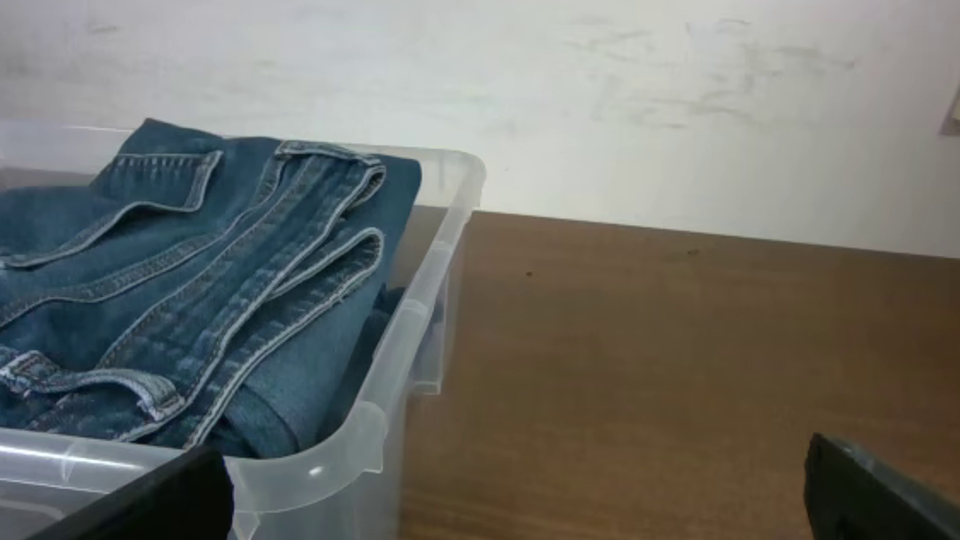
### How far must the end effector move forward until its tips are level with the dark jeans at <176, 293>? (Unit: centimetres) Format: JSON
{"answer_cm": 13.8}

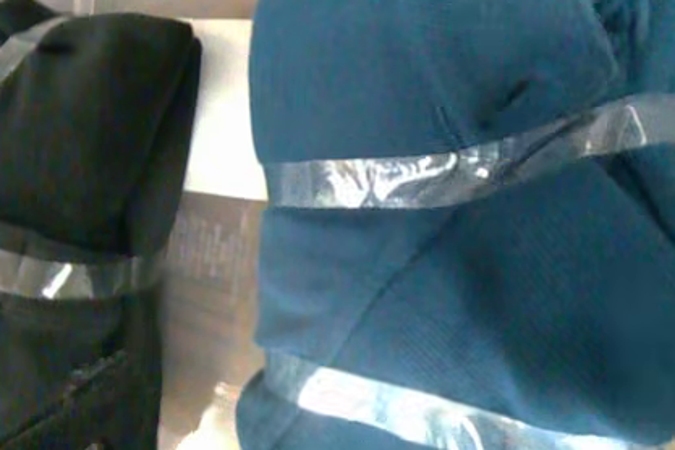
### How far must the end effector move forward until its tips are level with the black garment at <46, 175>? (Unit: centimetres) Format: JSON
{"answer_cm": 8.8}

